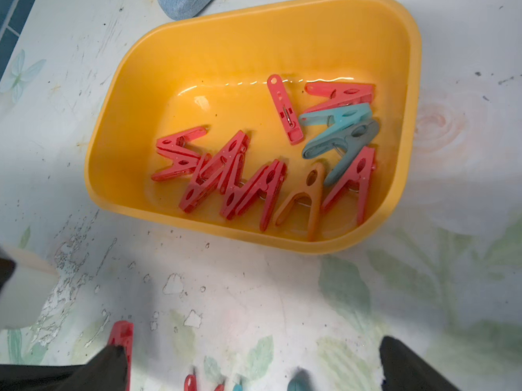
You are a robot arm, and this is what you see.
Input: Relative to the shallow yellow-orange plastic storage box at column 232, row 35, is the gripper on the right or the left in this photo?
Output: right
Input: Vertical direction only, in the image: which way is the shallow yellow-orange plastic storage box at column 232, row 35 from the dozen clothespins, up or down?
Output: up
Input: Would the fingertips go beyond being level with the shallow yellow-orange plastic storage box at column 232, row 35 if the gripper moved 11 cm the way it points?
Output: no
